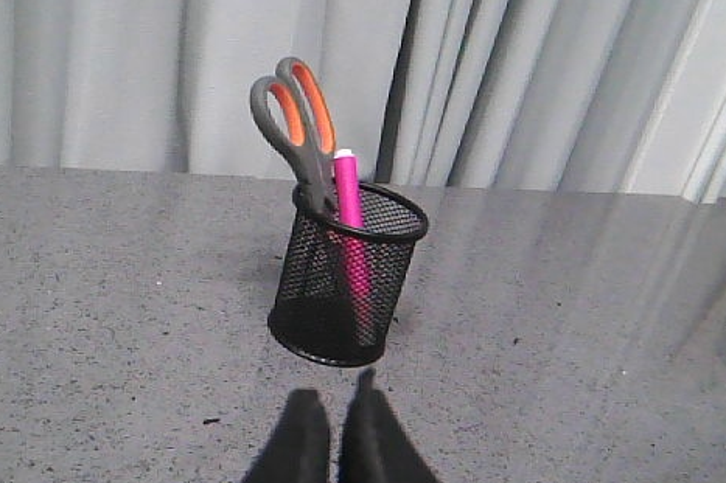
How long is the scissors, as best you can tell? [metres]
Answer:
0.085
